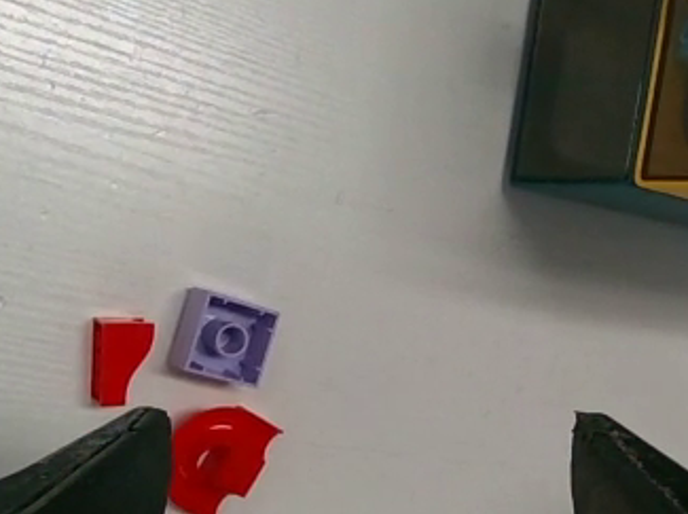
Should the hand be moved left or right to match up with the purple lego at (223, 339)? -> Left.
